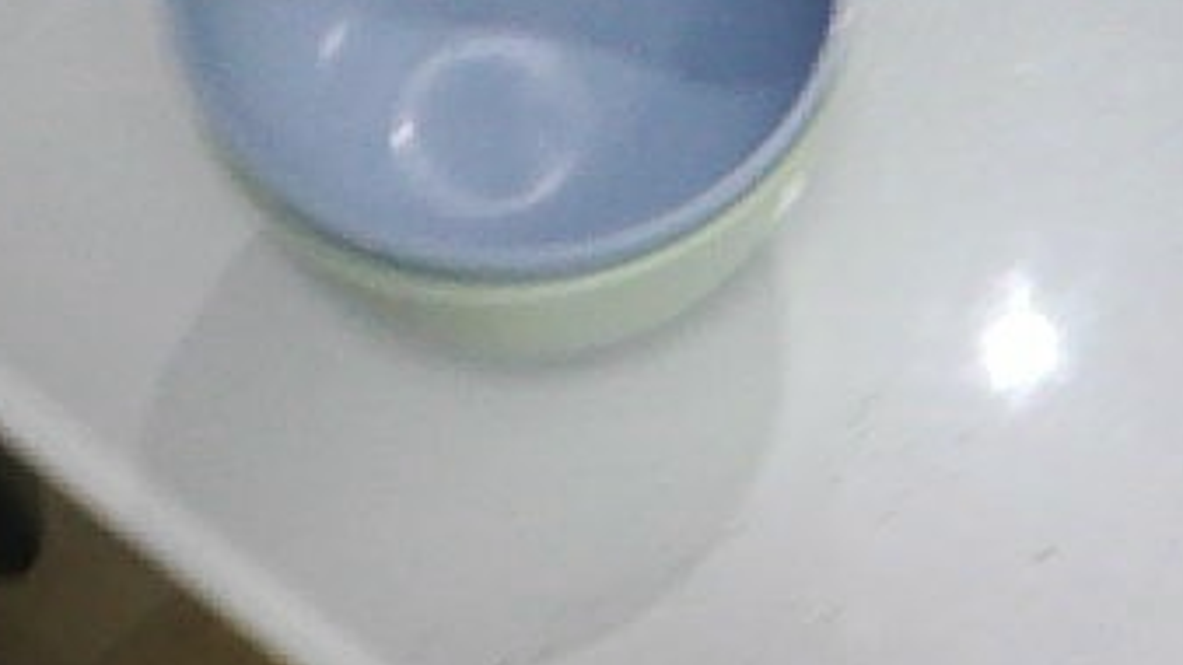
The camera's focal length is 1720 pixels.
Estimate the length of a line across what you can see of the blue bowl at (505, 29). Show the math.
True size: about 12.9 cm
Edge pixels: (176, 31), (834, 31)
Size in pixels = 834 - 176 = 658 px
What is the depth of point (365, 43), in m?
0.391
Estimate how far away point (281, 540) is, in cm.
37.4
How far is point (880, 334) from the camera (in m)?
0.393
